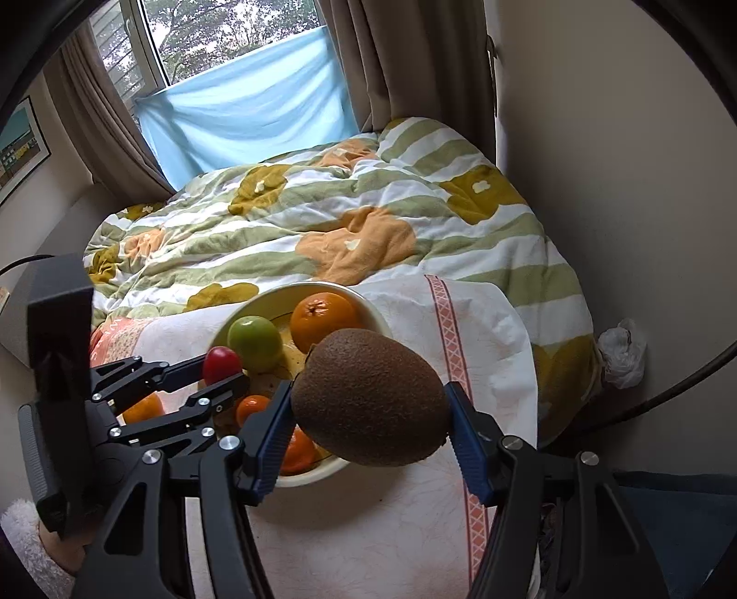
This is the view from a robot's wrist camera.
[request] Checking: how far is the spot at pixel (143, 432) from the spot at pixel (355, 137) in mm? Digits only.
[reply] 1164
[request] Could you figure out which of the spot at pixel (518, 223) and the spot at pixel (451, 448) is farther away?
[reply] spot at pixel (518, 223)
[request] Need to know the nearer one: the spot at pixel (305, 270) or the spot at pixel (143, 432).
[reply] spot at pixel (143, 432)
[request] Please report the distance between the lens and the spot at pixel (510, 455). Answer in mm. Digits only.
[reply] 67
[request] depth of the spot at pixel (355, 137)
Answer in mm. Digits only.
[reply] 972
